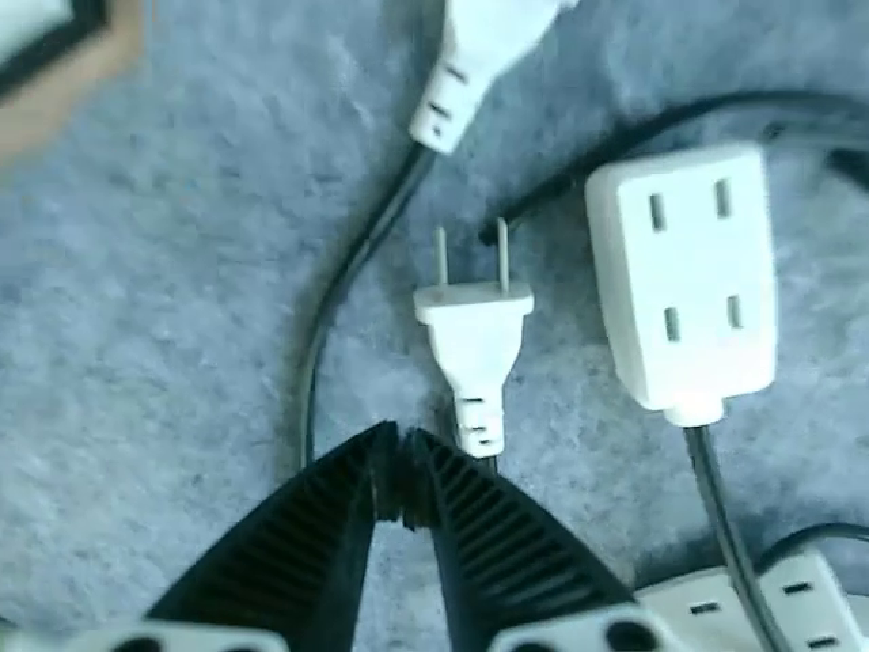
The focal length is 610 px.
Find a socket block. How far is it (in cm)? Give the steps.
Pixel: (686, 279)
Edge pixels: (670, 154), (710, 423)
Apparent size = √((710 − 670)² + (423 − 154)²) = 272 px
Physical size ≈ 5.5 cm
Distance = focal length × physical size / apparent size = 610 × 5.5 / 272 = 12.3 cm
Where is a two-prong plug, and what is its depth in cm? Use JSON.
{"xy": [471, 333], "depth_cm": 12.6}
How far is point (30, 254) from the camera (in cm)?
12.5
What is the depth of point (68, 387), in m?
0.136
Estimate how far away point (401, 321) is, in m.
0.134
